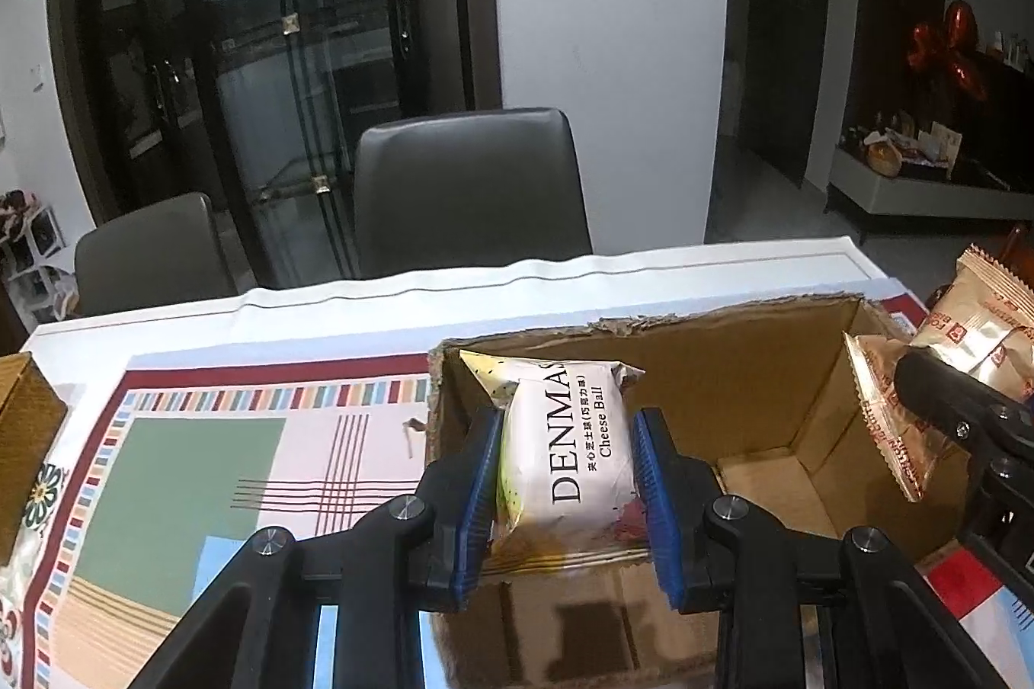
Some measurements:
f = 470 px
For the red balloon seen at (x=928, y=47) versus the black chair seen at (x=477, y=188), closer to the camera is the black chair.
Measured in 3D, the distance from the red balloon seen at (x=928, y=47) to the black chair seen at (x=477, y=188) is 2.378m.
